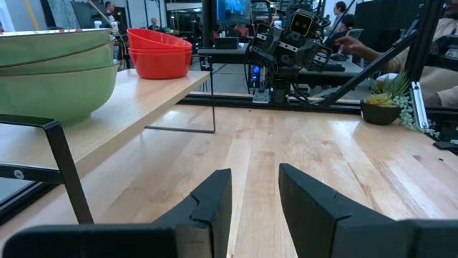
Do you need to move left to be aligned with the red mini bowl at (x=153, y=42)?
Yes.
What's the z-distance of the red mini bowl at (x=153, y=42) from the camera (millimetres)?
Around 387 mm.
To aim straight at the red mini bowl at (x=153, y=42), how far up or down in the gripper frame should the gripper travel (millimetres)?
63 mm up.
